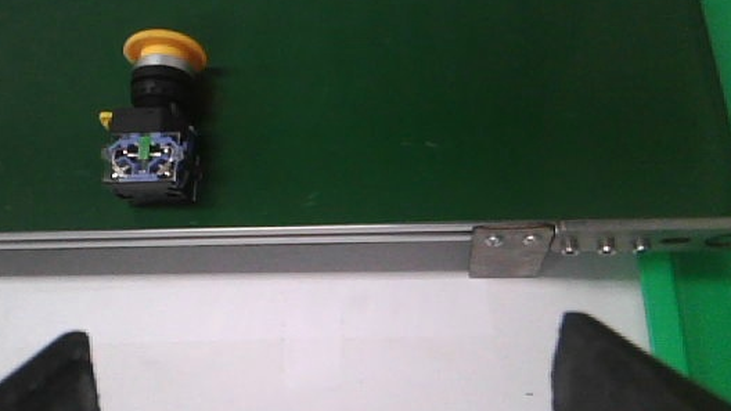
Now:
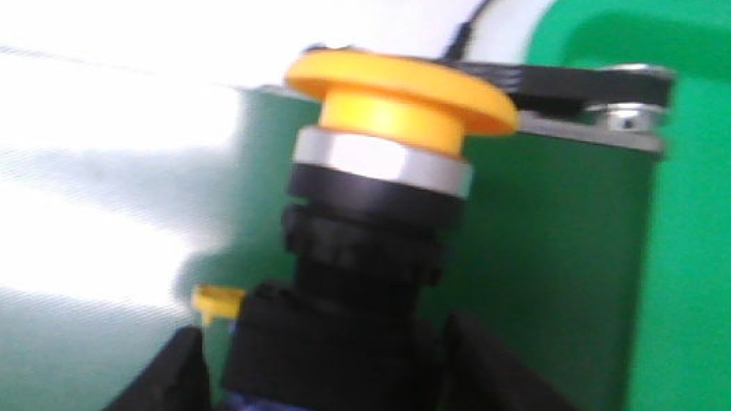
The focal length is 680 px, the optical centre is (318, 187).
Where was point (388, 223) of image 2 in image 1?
moved
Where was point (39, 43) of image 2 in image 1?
hidden
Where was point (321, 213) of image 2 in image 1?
moved
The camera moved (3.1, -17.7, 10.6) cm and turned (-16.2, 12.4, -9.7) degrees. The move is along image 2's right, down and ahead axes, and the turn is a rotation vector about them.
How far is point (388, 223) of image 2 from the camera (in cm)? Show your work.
Match in image 1: it moved, so can't triangulate
Depth: about 10.4 cm
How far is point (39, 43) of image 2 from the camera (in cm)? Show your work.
Match in image 1: hidden, so can't triangulate
Depth: about 26.4 cm
